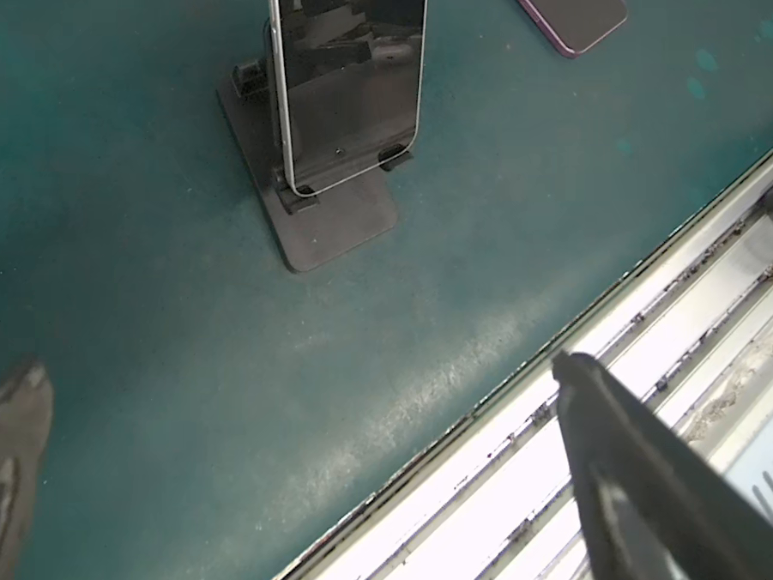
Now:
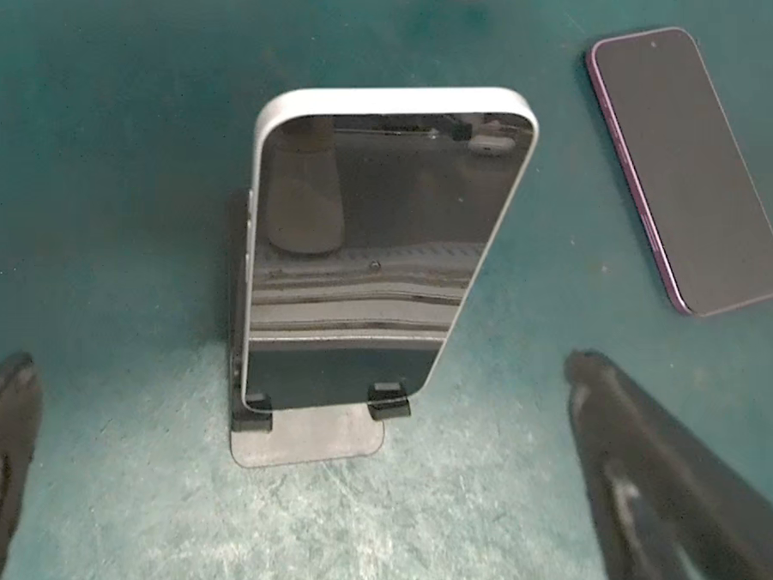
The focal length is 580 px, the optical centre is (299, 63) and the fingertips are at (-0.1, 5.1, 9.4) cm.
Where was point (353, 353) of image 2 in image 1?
[362, 108]
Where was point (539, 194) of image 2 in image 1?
[447, 9]
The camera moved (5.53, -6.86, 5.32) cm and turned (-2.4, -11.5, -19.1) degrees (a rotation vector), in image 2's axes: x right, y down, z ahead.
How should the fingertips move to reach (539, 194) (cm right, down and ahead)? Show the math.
Match in image 1: (447, 9)
Lens distortion: small, but non-square pixels can throw off triangulation
Depth ≈ 32.0 cm
Right of the camera ≈ 13.3 cm
Down from the camera ≈ 6.8 cm
Offset = (right, down, depth) - fingertips = (13.3, 6.8, 32.0) - (-0.1, 5.1, 9.4) = (13.4, 1.7, 22.6) cm
Would closing now pinch that exact spot? no
